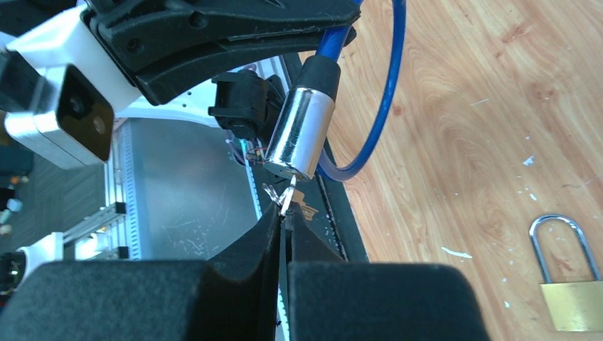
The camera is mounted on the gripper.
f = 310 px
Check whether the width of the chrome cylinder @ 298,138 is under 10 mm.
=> no
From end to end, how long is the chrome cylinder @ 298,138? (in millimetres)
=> 43
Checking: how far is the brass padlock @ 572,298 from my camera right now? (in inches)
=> 12.0
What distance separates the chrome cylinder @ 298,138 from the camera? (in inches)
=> 5.5
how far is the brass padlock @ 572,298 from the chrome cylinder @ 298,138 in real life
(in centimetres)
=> 35.2
